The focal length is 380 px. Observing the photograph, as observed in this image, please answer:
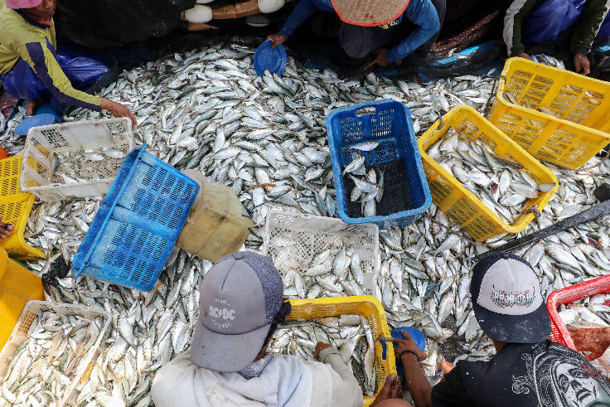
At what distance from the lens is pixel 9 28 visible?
137 inches

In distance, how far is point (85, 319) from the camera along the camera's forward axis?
10.1 ft

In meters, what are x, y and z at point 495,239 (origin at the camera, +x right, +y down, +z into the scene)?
(1.65, 0.32, 3.31)

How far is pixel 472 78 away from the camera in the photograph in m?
4.35

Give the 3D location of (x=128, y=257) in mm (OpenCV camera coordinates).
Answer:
(-1264, 386, 2662)

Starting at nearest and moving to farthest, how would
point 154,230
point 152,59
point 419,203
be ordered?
point 154,230, point 419,203, point 152,59

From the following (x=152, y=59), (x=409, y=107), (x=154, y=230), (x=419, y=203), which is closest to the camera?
(x=154, y=230)

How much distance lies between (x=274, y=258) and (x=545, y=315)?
1961 mm

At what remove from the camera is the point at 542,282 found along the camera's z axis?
10.2 feet

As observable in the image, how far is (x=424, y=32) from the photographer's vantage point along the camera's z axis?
12.5 ft

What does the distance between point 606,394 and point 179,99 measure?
413 centimetres

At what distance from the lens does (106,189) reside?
332cm

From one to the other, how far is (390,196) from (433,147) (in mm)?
570

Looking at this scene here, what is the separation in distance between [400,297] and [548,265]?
1.33 metres

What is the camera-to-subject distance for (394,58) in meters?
4.09

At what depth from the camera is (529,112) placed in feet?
10.5

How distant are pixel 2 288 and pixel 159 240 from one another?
1173 mm

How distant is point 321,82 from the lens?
4279 mm

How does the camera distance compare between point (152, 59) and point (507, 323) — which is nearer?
point (507, 323)

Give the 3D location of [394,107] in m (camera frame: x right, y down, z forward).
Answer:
(0.79, -0.84, 3.38)

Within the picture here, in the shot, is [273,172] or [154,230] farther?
[273,172]

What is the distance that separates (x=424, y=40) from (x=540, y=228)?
2.11 m

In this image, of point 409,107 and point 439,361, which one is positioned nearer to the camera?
point 439,361
